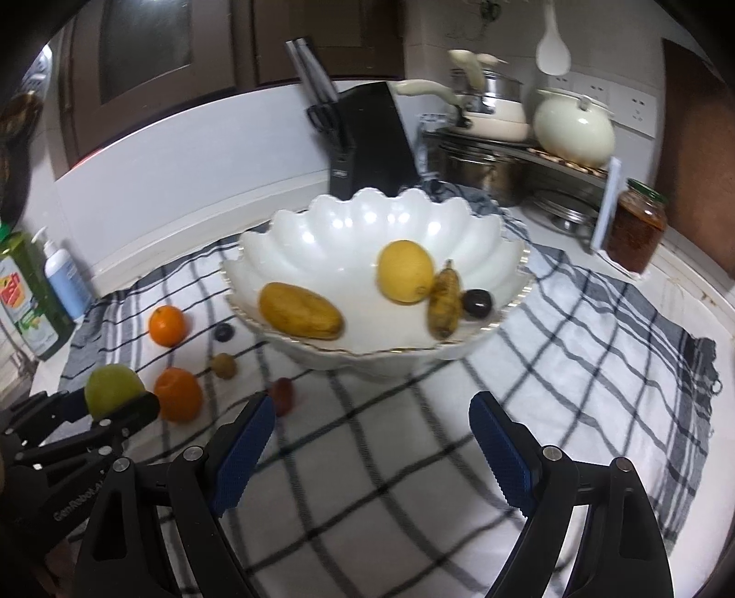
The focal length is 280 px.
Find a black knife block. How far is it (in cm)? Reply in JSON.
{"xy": [379, 156], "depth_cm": 42.3}
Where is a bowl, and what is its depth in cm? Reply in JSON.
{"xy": [325, 248], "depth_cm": 34.4}
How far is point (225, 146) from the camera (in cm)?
37.4
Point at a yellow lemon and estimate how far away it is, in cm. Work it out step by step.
Pixel: (404, 262)
Edge pixels: (405, 239), (405, 303)
Apparent span = 303 - 239 = 64 px
Actual span ≈ 5.9 cm
Depth = focal length · actual span / apparent span = 280 · 5.9 / 64 = 25.8 cm
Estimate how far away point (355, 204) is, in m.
0.353
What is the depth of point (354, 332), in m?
0.251
